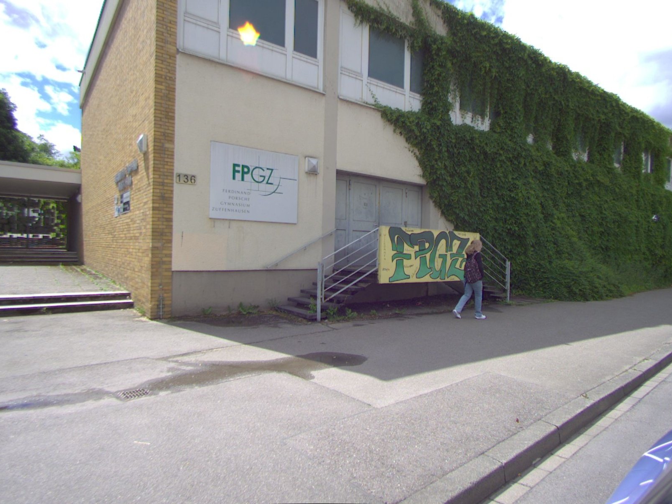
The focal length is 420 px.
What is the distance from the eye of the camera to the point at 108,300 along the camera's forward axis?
8374 mm

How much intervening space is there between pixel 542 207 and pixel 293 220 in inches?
385

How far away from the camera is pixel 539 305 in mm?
11398

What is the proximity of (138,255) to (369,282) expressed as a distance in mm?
4829

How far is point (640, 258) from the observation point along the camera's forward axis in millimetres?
20241

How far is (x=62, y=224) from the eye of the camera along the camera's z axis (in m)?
21.9

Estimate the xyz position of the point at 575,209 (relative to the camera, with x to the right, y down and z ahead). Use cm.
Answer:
(908, -156, 1615)

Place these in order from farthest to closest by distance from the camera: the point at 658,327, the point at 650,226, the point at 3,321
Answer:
the point at 650,226 → the point at 658,327 → the point at 3,321

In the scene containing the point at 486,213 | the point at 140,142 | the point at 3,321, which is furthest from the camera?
the point at 486,213

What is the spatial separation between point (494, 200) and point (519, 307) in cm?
375

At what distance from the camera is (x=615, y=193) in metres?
18.8

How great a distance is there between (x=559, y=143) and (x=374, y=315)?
12.2 meters

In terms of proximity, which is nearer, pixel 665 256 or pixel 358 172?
pixel 358 172

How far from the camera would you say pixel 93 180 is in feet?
47.5

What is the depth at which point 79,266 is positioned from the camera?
51.1 feet

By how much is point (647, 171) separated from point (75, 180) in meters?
27.1

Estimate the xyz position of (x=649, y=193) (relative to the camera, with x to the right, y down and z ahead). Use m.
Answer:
(15.64, -2.81, 21.30)

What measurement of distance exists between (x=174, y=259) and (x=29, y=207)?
18.7 m

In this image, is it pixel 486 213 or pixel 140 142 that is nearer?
pixel 140 142

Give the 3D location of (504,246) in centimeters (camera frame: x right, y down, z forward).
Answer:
(542, -17, 1363)

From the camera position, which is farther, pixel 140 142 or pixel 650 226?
pixel 650 226

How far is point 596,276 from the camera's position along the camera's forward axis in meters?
14.0

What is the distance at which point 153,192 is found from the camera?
7383mm
